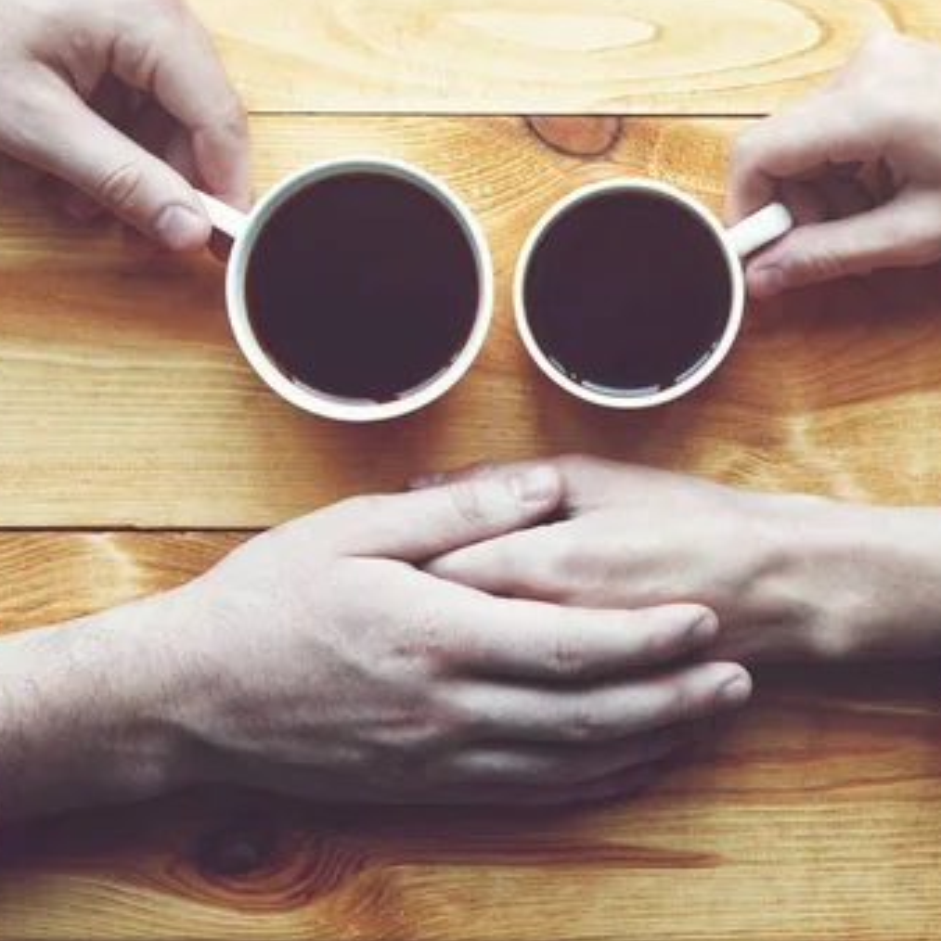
the white coffee cup at (240, 288) observed depth ... 71.0 centimetres.
estimated depth of the spot at pixel (121, 689) ... 72.2 centimetres.
the spot at pixel (446, 630) camera range ... 71.8 centimetres.
